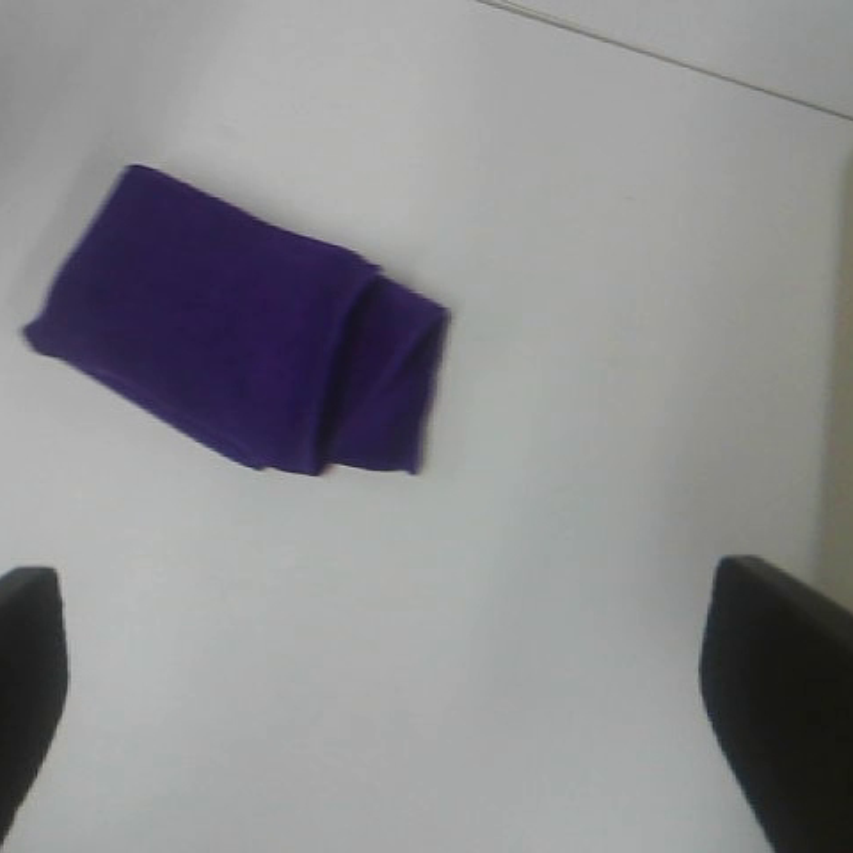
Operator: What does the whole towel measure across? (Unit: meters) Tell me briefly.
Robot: Maybe 0.122 m.
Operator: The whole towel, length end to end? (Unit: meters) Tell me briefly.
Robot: I'd guess 0.203 m.
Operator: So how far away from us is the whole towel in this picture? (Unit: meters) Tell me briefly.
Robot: Maybe 0.455 m.
